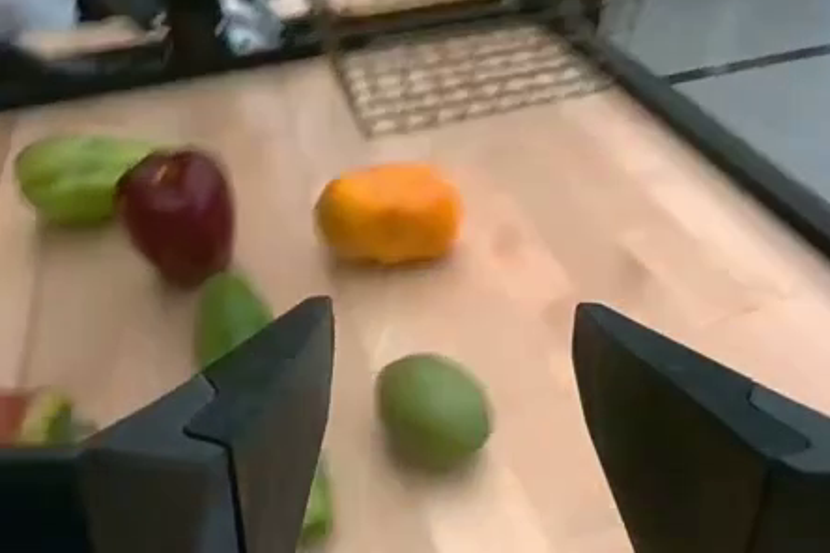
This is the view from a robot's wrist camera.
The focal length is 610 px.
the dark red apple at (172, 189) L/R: Left
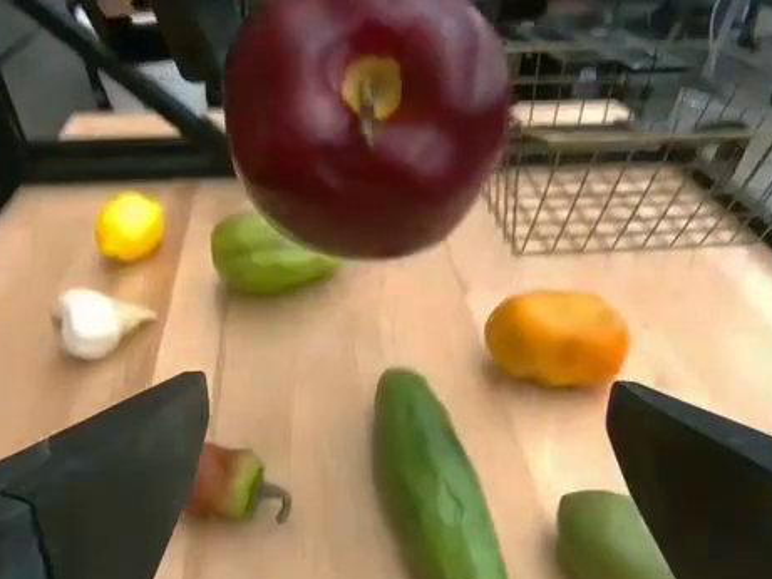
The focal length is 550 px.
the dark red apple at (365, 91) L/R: Left
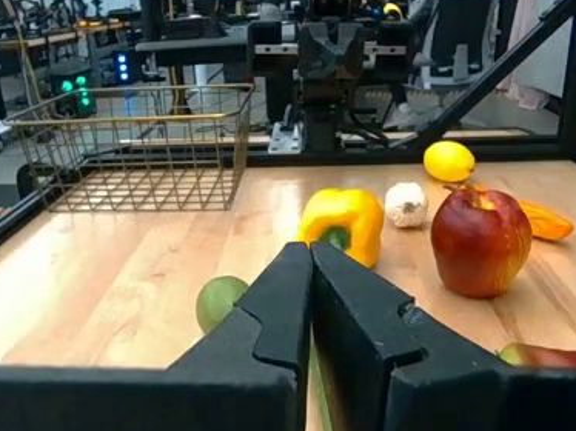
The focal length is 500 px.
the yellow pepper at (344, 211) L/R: Right
